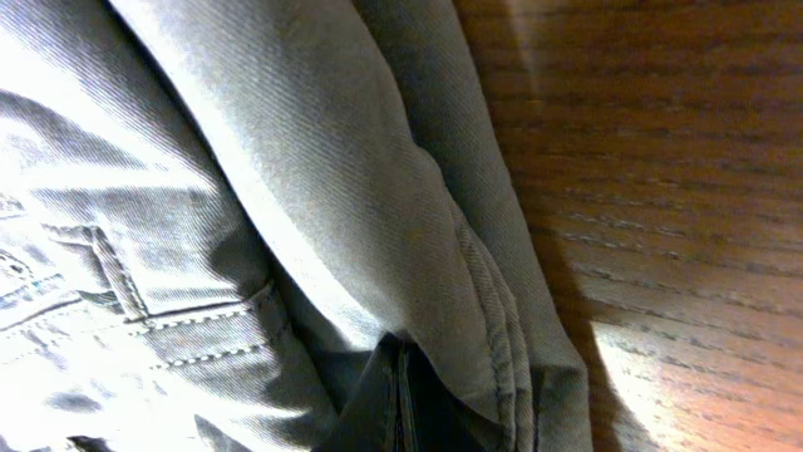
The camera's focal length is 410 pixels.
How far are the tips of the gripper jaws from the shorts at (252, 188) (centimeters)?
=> 5.3
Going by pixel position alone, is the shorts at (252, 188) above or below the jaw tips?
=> above
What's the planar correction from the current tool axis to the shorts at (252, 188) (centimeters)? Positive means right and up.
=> [-3.0, 4.3]
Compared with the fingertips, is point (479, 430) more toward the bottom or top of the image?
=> bottom
